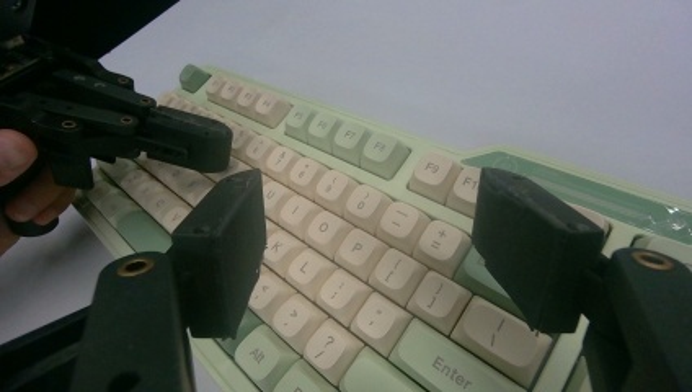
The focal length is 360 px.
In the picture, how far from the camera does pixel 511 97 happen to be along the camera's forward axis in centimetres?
21.4

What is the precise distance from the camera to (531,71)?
0.222m

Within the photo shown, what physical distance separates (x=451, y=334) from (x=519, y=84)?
0.167 m

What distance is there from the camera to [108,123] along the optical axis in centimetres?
16.7

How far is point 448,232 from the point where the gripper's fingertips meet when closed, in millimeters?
40

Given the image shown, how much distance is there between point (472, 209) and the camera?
0.462ft

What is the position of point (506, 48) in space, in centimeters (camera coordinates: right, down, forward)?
(11.0, -10.0, 24.0)

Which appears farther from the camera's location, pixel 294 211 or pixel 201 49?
pixel 201 49

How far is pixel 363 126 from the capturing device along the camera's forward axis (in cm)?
17.5

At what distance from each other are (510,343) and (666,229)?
0.218 ft

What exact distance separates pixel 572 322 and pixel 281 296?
106 mm

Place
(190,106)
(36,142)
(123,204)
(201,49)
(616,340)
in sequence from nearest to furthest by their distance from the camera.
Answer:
(616,340) < (36,142) < (123,204) < (190,106) < (201,49)

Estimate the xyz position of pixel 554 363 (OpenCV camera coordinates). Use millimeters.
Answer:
(63, 51, 107)

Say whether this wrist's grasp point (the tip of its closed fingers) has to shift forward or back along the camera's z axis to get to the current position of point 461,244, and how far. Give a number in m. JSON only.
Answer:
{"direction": "forward", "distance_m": 0.020}

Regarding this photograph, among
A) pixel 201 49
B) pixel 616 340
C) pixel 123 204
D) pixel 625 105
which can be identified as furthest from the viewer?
pixel 201 49

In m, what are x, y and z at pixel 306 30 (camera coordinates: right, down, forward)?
(-0.037, -0.154, 0.330)

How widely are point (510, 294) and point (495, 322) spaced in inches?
1.53

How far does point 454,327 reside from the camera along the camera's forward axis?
4.84 inches

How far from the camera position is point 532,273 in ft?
0.249

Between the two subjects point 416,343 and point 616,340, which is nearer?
point 616,340

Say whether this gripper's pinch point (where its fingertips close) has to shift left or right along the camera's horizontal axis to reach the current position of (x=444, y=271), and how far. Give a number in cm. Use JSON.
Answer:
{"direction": "right", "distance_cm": 2.9}

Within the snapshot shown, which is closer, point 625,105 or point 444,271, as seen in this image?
point 444,271

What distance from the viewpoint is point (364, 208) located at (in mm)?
155

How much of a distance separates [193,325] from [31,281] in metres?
0.247

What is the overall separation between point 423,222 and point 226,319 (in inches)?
3.60

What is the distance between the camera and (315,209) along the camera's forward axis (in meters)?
0.166

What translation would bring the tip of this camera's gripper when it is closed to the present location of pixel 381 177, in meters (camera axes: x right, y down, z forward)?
(0.008, -0.015, 0.057)
